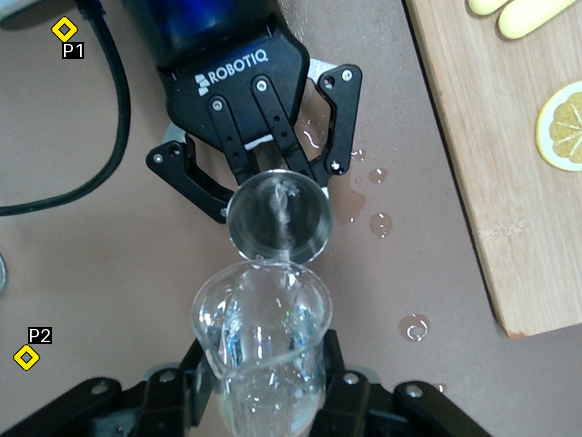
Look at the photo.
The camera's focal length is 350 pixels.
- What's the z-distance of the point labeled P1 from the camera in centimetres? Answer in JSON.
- {"value_cm": 27.5}
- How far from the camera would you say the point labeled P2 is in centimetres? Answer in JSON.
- {"value_cm": 35.5}
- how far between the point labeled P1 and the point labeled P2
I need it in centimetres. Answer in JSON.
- {"value_cm": 31.4}
